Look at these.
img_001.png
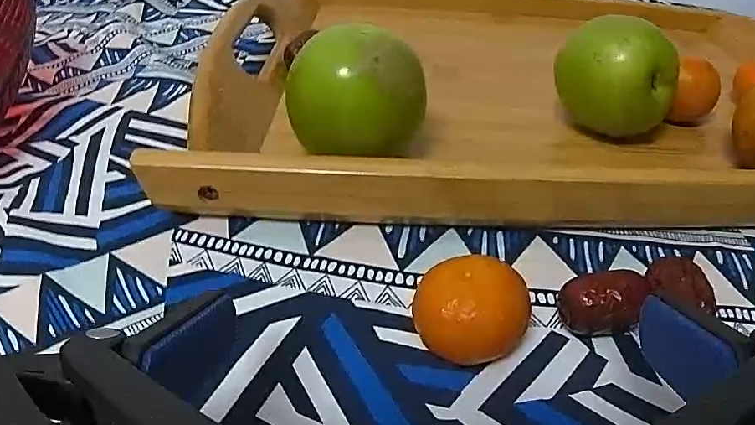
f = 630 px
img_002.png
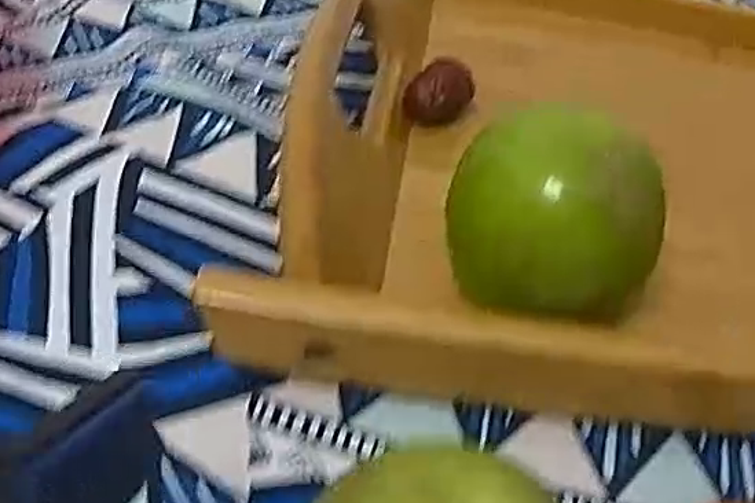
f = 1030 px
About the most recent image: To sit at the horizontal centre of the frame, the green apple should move left.
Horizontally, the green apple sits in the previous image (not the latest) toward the right.
